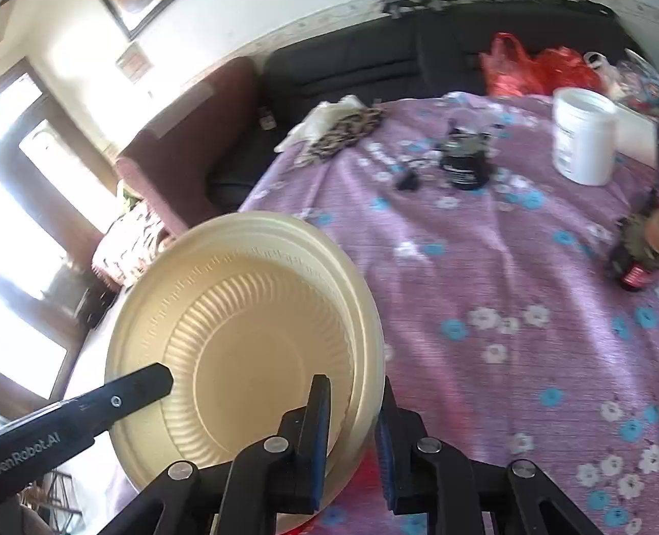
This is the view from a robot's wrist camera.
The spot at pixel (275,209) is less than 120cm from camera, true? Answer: yep
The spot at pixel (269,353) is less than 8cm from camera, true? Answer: nope
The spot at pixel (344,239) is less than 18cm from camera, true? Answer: nope
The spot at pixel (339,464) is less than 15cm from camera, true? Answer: yep
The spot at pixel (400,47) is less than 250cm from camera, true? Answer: yep
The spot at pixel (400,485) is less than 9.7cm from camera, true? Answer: yep
